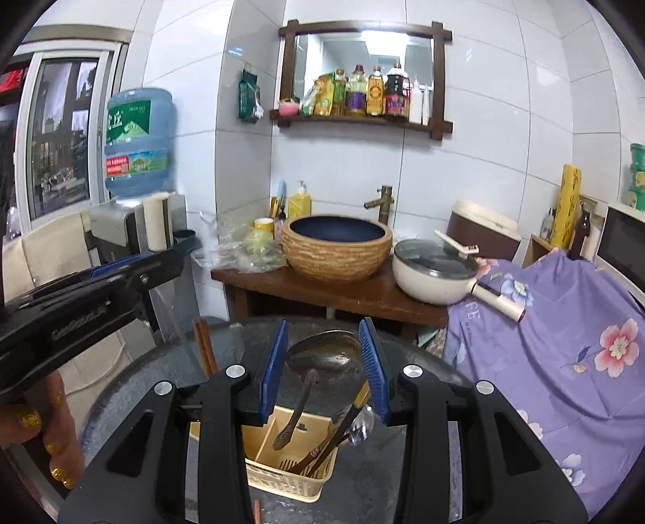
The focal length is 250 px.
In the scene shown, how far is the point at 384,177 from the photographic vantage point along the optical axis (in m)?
0.995

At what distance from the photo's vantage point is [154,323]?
29.75 inches

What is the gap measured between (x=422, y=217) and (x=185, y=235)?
0.955 meters

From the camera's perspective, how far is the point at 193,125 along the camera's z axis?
0.703m

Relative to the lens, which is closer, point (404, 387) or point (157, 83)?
point (404, 387)

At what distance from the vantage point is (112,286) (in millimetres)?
68

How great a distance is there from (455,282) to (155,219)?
0.893 m

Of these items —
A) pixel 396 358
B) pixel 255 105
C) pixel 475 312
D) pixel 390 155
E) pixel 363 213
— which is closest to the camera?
pixel 396 358

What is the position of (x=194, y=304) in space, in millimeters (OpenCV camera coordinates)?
(-573, 199, 993)

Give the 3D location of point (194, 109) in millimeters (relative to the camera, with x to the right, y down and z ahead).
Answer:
(-454, -533, 677)

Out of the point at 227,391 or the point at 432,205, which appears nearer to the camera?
the point at 227,391

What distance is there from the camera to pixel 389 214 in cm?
104.6

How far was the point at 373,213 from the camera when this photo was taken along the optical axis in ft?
3.503

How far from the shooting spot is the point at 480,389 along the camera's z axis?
6.2cm

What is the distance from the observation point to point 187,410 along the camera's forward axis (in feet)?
0.202

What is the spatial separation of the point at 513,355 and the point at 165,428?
29.98 inches

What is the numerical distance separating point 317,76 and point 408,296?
100.1 centimetres
